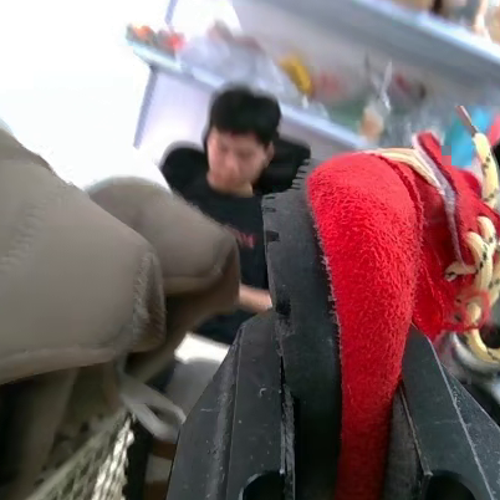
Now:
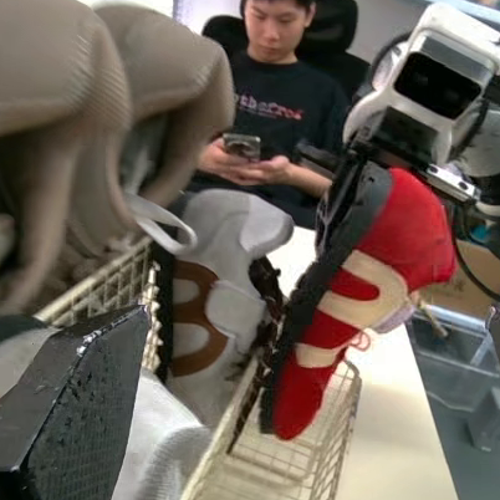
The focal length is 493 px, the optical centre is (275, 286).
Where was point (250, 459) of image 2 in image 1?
out of view
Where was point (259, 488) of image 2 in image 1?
out of view
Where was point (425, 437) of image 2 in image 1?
out of view
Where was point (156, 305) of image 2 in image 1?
[124, 478]
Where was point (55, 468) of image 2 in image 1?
on the gripper
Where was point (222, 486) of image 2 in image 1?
out of view
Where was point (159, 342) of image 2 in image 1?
out of view
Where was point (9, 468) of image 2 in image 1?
on the gripper
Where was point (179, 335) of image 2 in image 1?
out of view
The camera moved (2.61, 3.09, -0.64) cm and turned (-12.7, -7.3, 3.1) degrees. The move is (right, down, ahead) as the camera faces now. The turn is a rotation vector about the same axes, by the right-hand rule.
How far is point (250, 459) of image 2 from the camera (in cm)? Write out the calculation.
In image 1: out of view, so can't triangulate
Depth ≈ 39.1 cm
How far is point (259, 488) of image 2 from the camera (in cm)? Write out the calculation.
In image 1: out of view, so can't triangulate
Depth ≈ 37.2 cm
